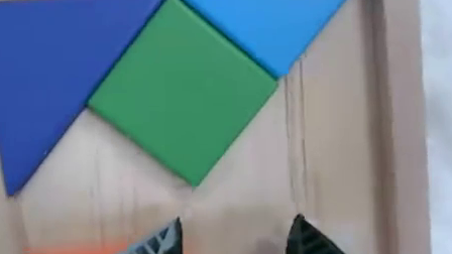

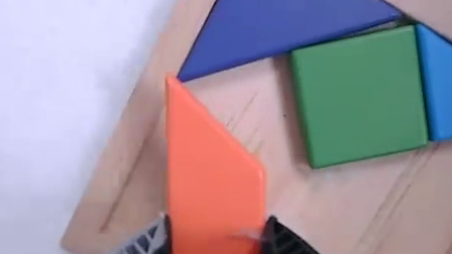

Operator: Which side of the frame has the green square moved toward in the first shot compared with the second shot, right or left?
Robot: Left.
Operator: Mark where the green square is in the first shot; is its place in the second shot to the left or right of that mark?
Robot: Right.
